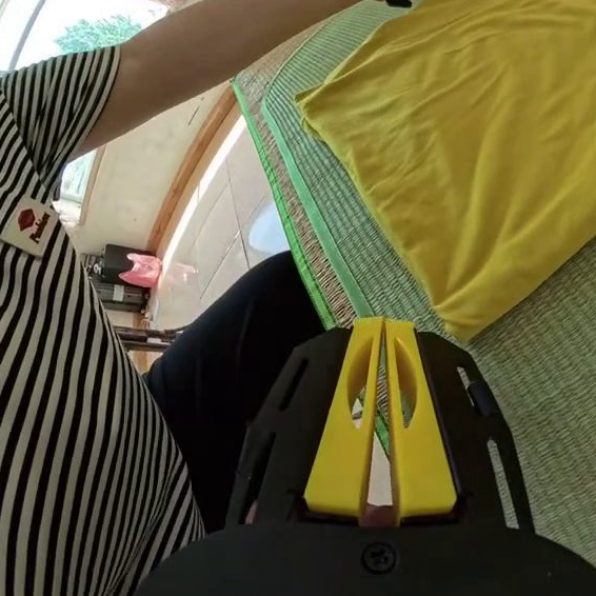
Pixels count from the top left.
Camera distance of point (439, 310), in cm? Reply in plain English. -> Close to 17.7 centimetres.
How far does point (332, 166) lie from the point of view of this shot, in cm? Reply in plain English. -> It's about 31.9 centimetres away.
I'd like to know the distance between point (416, 455) and point (444, 441). Report lengths in cm. Reply in plain English. -> Approximately 0.9 centimetres.
Determine the distance from point (192, 377) to point (341, 125). Report lengths in cm. Reply in plain English. -> About 31.0 centimetres.
